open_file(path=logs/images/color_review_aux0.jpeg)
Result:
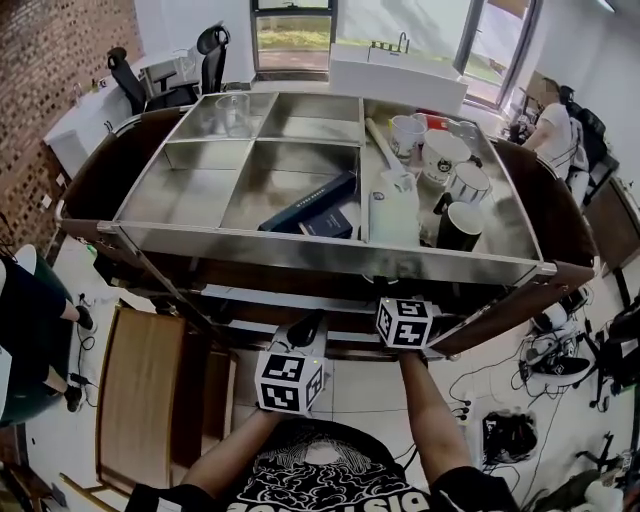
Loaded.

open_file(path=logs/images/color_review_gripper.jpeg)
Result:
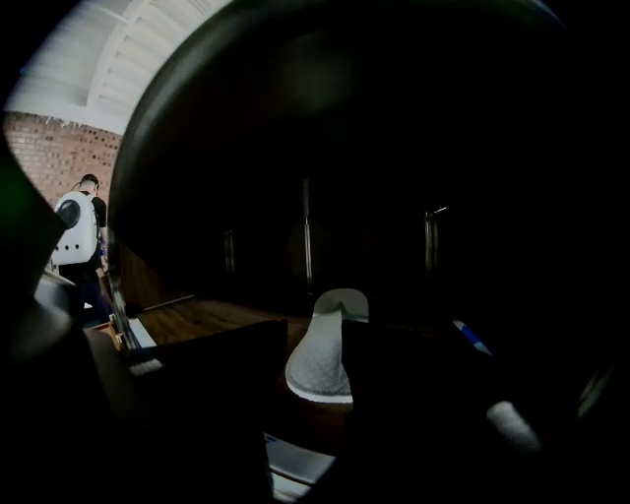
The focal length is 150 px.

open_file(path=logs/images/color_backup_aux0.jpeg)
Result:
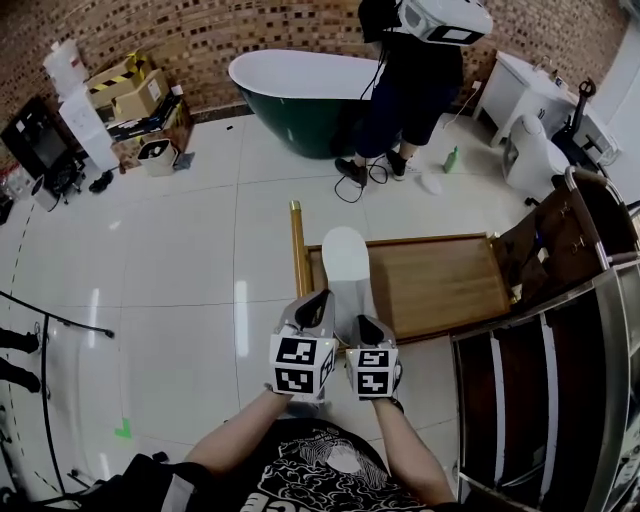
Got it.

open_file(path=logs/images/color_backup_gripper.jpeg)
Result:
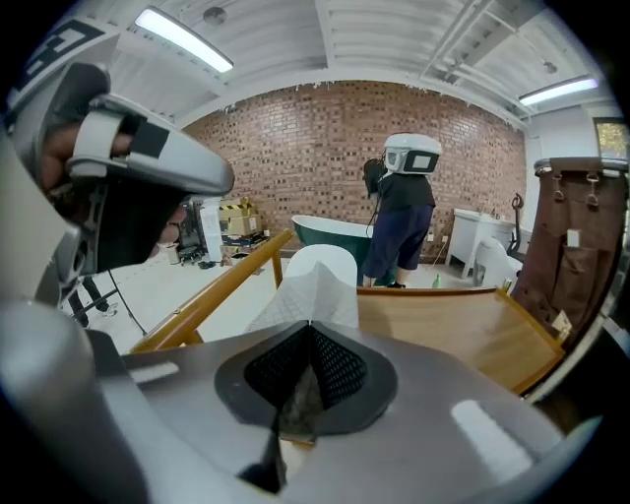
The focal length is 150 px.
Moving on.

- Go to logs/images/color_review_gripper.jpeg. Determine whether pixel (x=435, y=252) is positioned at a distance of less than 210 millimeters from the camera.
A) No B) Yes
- A) No
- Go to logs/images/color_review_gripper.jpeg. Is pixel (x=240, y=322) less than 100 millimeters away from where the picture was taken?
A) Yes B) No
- B) No
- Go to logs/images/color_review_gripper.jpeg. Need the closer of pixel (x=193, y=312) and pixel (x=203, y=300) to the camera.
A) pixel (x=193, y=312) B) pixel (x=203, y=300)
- A) pixel (x=193, y=312)
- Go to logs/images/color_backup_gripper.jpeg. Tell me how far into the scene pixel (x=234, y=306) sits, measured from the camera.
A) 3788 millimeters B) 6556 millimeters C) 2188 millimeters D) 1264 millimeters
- D) 1264 millimeters
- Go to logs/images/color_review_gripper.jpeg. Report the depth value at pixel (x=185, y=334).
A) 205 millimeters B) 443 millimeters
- A) 205 millimeters
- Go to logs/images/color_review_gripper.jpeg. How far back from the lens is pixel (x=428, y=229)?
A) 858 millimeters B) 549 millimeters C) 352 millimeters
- C) 352 millimeters
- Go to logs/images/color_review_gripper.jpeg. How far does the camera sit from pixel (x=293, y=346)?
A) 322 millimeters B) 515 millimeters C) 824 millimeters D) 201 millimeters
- D) 201 millimeters
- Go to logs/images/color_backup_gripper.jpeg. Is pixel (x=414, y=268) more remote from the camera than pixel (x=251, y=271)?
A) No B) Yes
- B) Yes
